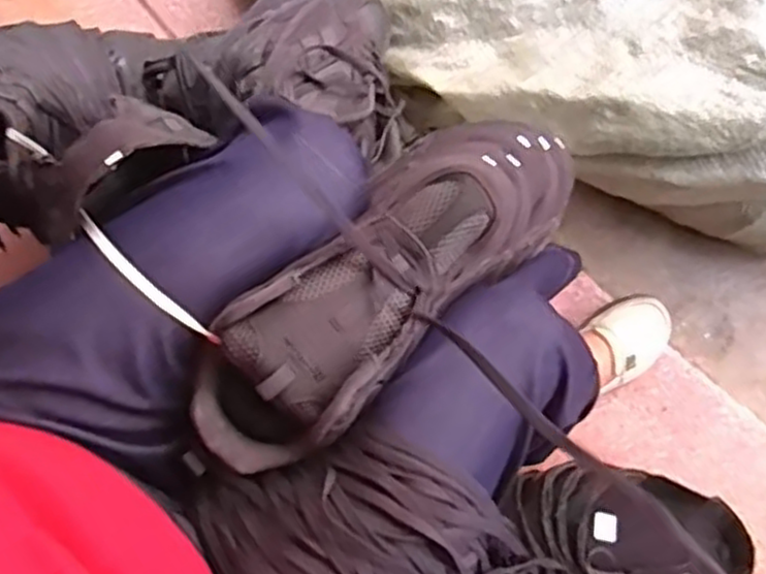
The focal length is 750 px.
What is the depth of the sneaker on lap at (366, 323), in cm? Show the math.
Opposite edges: (203, 443), (543, 132)
Physical size ≈ 30.7 cm
Size in pixels = sqrt((543 - 203)^2 + (443 - 132)^2) = 461 px
Depth = focal length * physical size / size in pixels = 750 * 30.7 / 461 = 49.9 cm
